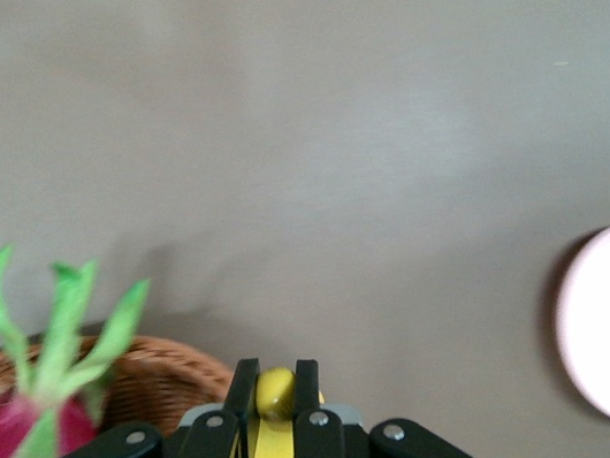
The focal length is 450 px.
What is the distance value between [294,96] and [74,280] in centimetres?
23.7

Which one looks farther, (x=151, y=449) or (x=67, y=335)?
(x=67, y=335)

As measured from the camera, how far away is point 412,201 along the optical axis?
41.3 cm

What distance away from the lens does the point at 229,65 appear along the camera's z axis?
0.394m

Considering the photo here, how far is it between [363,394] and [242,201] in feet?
0.667

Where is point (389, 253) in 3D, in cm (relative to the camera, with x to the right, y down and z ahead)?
(7.7, 2.3, 40.9)

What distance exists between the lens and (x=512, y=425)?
41.9cm

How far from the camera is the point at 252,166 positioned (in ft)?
1.294

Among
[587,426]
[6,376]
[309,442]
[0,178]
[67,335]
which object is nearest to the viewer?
[309,442]

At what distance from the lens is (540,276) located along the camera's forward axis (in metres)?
0.427

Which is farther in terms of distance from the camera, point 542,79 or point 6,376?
point 542,79

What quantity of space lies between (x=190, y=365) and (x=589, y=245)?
1.259ft

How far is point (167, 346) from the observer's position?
1.045ft

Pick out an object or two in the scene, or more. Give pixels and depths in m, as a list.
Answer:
- basket [154, 372]: 0.341 m
- banana [275, 395]: 0.141 m

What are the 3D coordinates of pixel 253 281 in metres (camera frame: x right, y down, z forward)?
(-0.045, 0.046, 0.392)

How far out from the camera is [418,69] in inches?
16.43

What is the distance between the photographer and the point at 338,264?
1.319 feet

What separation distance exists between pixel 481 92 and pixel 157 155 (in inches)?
12.16
